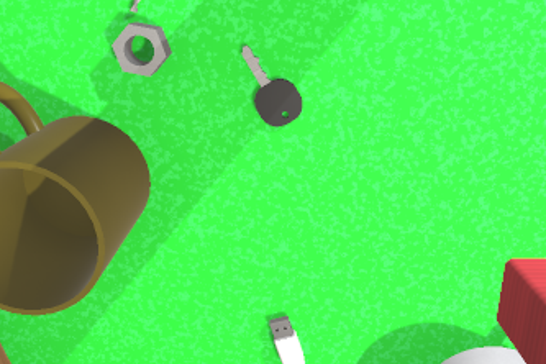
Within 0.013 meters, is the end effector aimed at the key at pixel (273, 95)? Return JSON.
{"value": false}
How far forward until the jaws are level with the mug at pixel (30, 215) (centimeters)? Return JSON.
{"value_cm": 21.3}
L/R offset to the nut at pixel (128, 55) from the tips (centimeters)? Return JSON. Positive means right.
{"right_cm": -5.8}
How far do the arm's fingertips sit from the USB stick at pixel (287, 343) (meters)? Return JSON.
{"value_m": 0.268}
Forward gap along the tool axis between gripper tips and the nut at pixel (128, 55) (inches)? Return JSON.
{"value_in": 8.3}
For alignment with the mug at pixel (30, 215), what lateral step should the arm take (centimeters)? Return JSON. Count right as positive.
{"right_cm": -12.3}
